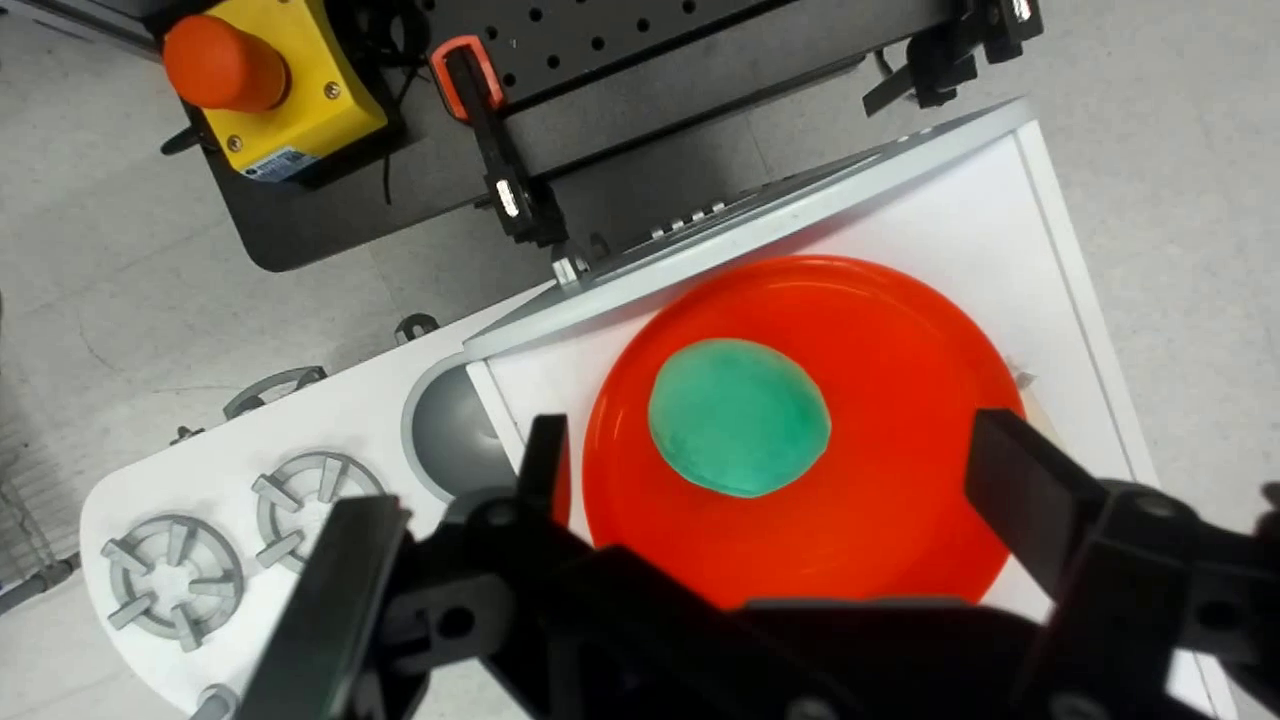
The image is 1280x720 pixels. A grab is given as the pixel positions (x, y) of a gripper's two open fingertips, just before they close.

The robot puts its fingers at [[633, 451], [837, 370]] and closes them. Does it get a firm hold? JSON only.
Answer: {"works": true}

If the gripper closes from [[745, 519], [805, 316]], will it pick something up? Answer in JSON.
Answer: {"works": true}

